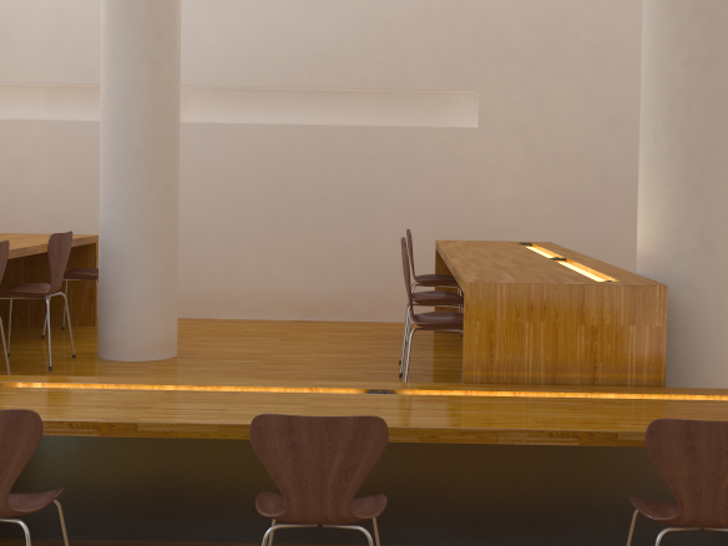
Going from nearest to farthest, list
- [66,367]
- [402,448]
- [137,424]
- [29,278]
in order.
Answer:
1. [137,424]
2. [402,448]
3. [66,367]
4. [29,278]

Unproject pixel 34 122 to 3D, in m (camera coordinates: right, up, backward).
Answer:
(-2.32, 1.06, -7.80)

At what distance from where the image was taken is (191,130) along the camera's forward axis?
777cm

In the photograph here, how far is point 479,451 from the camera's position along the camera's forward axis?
4128 mm

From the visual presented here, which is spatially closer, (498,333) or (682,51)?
(498,333)

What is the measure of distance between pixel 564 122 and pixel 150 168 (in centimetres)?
314

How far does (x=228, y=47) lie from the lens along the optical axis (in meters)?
7.71

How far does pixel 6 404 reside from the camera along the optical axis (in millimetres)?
3652

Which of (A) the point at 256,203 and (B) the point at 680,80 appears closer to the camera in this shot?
(B) the point at 680,80

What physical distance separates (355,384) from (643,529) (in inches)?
47.2

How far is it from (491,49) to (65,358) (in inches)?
142

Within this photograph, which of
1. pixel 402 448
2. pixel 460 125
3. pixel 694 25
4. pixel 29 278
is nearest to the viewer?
pixel 402 448

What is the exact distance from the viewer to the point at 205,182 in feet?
25.6

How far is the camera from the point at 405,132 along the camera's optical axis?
25.3 ft

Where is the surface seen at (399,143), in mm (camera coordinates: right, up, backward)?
(250, 908, -7732)

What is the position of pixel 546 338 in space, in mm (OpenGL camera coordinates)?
(685, -244, -4144)

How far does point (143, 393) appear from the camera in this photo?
3873 mm

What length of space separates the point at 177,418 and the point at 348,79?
15.2 feet

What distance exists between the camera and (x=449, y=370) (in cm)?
581

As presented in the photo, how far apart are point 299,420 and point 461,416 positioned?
66 centimetres

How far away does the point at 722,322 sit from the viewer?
457 cm

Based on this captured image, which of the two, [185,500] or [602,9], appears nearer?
[185,500]

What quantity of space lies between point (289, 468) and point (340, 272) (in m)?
4.71
